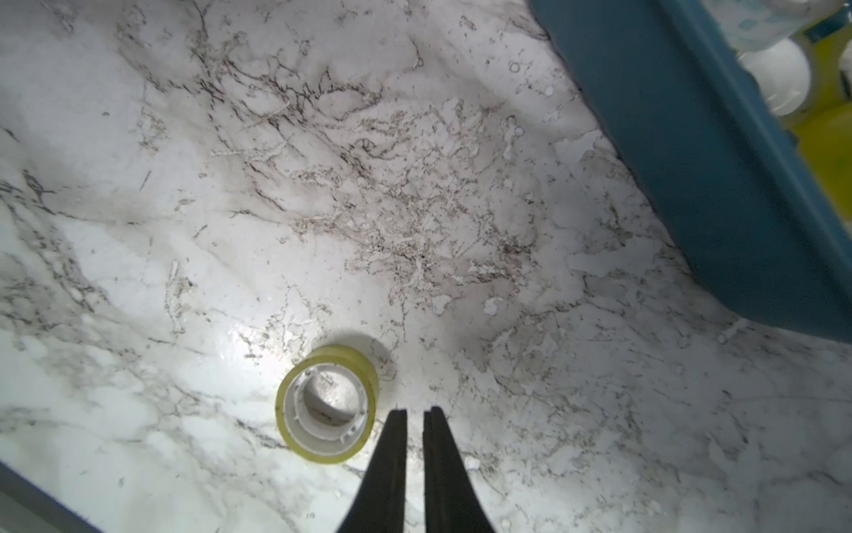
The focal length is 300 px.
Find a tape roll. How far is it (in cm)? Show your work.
Location: (324, 428)
Opposite edges: (276, 397), (375, 409)
Size in pixels = √((375 - 276)² + (409 - 397)²) = 100 px
Actual size ≈ 4.3 cm
Distance from the camera = focal length · actual size / size in pixels = 300 · 4.3 / 100 = 12.9 cm
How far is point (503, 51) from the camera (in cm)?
15.5
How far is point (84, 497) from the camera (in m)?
0.137
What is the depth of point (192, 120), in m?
0.147
